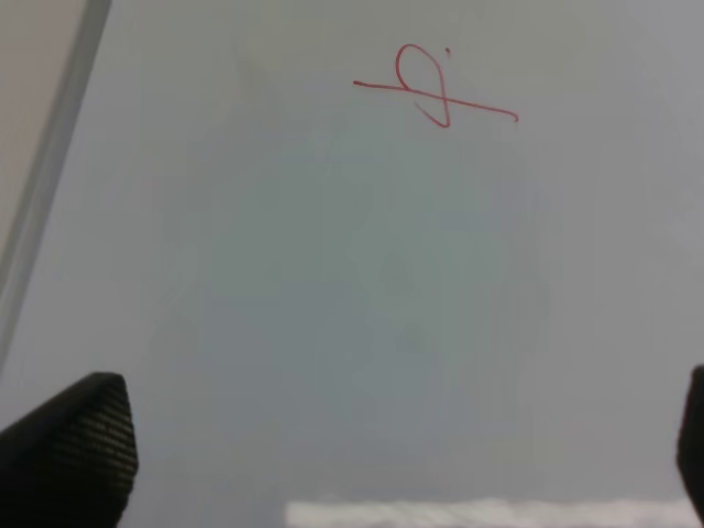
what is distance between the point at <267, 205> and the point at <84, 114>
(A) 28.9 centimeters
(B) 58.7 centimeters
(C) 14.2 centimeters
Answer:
C
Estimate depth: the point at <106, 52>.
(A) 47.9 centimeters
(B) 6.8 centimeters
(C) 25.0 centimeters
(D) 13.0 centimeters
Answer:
A
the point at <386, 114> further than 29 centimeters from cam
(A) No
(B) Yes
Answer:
B
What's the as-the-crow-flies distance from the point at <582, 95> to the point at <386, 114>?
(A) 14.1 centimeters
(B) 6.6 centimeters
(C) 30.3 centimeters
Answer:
A
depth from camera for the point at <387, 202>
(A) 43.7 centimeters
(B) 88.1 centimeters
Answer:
A
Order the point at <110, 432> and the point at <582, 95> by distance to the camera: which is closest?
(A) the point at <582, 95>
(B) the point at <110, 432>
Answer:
B
